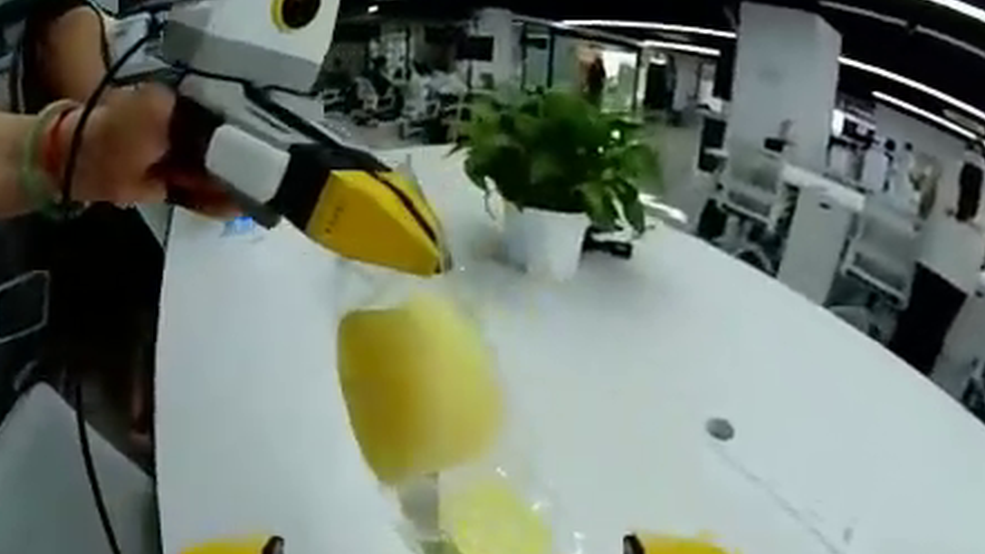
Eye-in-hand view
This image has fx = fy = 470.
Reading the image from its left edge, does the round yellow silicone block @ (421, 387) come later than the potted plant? no
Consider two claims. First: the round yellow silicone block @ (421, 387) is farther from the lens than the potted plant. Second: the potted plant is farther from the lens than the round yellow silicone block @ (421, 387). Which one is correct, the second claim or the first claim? the second claim
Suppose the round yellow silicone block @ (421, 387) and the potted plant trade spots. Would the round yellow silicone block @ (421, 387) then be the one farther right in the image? yes
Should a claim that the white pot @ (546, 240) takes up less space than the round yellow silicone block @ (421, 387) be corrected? yes
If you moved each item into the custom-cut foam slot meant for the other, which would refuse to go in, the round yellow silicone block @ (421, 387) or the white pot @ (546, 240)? the white pot
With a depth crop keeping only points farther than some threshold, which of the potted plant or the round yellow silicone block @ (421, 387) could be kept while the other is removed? the potted plant
